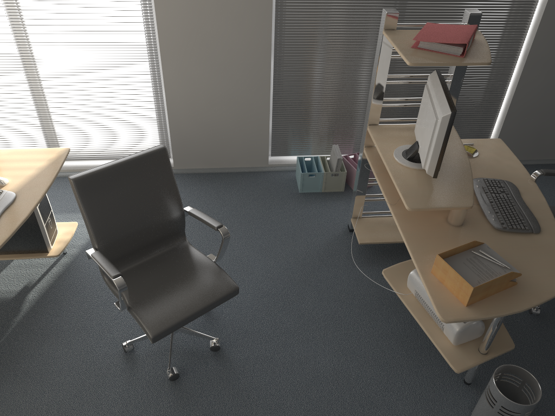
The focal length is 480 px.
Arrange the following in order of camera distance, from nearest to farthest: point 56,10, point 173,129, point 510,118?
1. point 56,10
2. point 173,129
3. point 510,118

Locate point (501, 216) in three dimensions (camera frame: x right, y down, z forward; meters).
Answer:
(1.18, 0.04, 2.53)

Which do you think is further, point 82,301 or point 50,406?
point 82,301

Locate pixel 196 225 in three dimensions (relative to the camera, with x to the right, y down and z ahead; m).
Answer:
(-0.60, 0.13, 3.55)

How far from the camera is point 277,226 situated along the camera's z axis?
3563mm

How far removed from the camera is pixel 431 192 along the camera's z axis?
244 cm

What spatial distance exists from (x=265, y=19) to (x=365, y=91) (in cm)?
101

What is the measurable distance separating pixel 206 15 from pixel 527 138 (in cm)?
292

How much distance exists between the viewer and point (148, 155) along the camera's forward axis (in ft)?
7.74

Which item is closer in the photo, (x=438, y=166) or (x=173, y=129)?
(x=438, y=166)

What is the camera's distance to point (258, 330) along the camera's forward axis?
9.26 ft

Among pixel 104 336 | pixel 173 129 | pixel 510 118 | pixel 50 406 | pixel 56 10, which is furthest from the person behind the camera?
pixel 510 118

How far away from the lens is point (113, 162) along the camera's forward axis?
2282 millimetres

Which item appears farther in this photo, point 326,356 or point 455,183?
point 326,356

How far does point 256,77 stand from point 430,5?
1364mm

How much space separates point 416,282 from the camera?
262 cm

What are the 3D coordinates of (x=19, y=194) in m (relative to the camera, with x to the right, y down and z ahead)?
(-1.39, -0.07, 2.58)

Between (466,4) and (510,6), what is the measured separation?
34 cm

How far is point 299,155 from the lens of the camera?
13.7 feet

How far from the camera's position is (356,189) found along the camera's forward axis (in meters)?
3.31

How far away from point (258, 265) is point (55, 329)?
128 centimetres

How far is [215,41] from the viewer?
3.43 meters

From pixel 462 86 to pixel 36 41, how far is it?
3.26m
